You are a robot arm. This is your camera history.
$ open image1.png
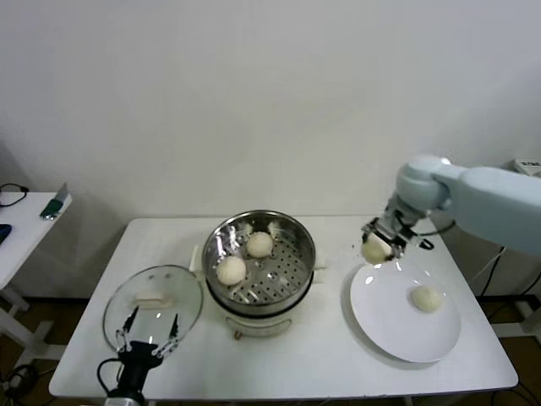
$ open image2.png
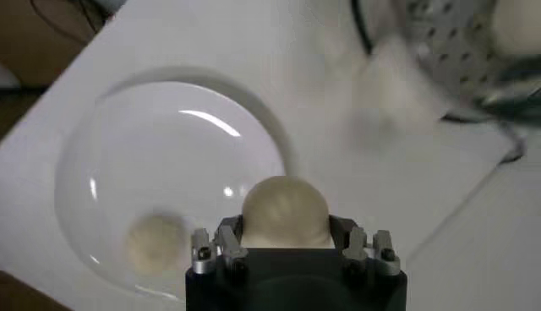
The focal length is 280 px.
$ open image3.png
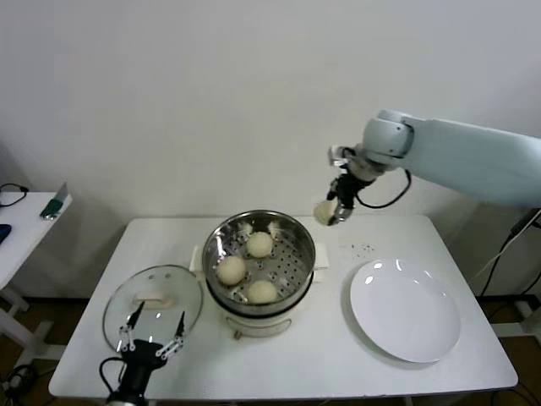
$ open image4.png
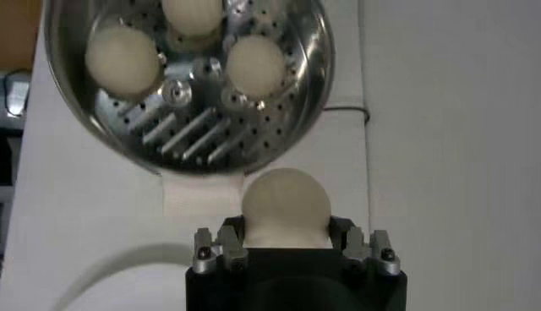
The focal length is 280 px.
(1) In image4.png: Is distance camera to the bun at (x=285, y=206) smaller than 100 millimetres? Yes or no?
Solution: no
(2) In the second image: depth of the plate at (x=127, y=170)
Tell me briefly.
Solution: The plate at (x=127, y=170) has a depth from the camera of 390 millimetres.
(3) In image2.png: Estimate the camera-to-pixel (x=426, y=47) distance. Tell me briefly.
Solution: Seen from the camera, pixel (x=426, y=47) lies at a depth of 281 millimetres.
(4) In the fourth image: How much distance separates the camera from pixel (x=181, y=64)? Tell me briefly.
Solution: From where the picture was taken, pixel (x=181, y=64) is about 355 millimetres away.
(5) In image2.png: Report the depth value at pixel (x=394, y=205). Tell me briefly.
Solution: The camera is separated from pixel (x=394, y=205) by 472 millimetres.
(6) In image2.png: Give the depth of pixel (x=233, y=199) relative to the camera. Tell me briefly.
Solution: Pixel (x=233, y=199) is at a depth of 424 millimetres.
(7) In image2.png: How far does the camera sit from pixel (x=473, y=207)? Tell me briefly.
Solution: Measured from the camera, pixel (x=473, y=207) is 485 millimetres away.
